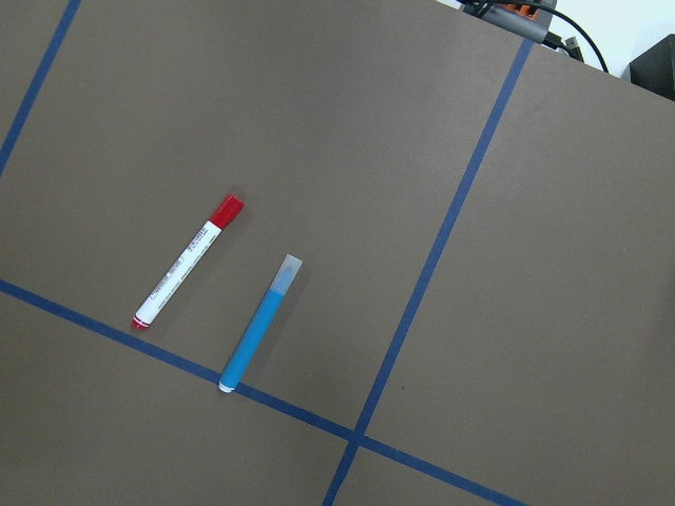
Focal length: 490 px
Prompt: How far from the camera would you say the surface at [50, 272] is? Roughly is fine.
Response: Its depth is about 438 mm.

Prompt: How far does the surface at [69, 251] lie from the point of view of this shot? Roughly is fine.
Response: Around 439 mm.

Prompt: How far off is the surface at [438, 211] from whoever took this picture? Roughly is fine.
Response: The surface at [438, 211] sits about 448 mm away.

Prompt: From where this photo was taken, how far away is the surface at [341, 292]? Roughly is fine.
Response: I'd estimate 442 mm.

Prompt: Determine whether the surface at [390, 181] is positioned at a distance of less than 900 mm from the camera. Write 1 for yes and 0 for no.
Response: 1

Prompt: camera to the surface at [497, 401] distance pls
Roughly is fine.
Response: Close to 440 mm.

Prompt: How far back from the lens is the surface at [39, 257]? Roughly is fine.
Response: I'd estimate 438 mm.

